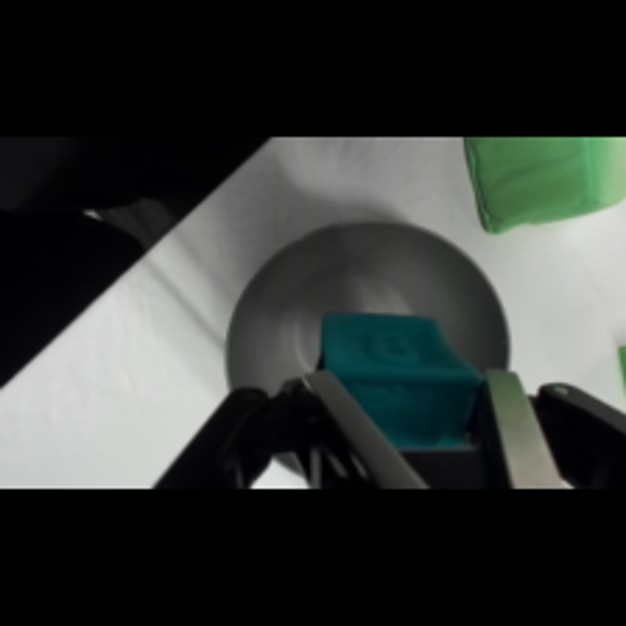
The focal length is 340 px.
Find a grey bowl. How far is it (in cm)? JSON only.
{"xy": [275, 331], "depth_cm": 25.5}
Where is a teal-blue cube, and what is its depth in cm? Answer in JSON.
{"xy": [403, 373], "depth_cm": 11.5}
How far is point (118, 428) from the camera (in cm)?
28.6
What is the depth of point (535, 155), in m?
0.21
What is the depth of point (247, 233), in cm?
25.1
